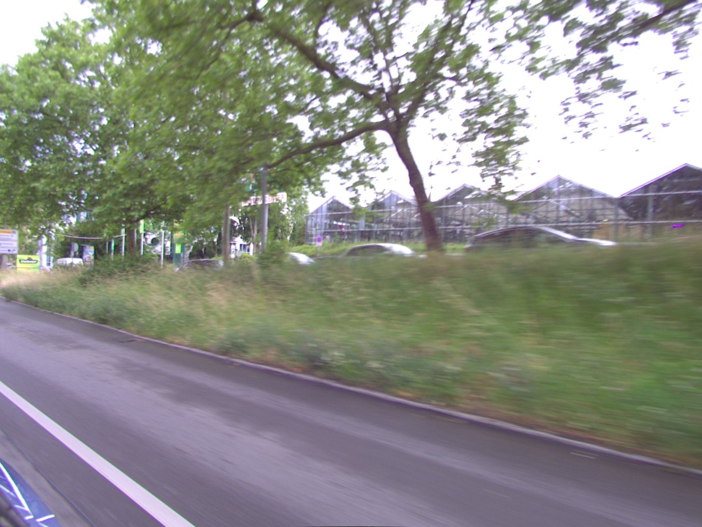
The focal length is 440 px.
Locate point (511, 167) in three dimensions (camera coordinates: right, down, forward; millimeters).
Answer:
(4001, -2329, 10839)

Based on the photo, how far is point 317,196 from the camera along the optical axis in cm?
2112

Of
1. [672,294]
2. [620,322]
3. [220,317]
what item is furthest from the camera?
[220,317]

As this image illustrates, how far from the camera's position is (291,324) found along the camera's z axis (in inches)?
340

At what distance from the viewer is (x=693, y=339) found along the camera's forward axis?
5062 mm

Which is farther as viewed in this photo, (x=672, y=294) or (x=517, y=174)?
(x=517, y=174)

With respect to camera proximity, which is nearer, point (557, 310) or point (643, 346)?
point (643, 346)

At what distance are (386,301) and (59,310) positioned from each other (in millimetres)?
12852

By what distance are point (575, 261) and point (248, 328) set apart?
634 centimetres

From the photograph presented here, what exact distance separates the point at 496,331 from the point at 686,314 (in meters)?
2.50

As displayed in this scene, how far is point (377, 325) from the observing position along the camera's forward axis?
830 cm

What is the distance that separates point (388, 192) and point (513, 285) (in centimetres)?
883

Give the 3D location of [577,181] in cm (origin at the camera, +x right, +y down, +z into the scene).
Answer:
(1323, -467, 2542)

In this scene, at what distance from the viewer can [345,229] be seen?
138 feet

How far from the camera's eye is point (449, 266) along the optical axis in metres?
9.61

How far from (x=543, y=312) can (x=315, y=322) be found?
175 inches

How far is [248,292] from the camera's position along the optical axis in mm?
11982

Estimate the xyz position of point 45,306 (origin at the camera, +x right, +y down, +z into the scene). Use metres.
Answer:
(-11.49, 1.56, 16.62)

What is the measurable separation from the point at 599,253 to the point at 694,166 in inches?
776

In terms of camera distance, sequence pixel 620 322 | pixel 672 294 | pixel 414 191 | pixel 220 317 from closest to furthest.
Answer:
pixel 620 322
pixel 672 294
pixel 220 317
pixel 414 191

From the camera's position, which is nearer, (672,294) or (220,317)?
(672,294)

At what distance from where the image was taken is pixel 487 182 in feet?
45.7

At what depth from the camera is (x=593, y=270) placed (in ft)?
25.1
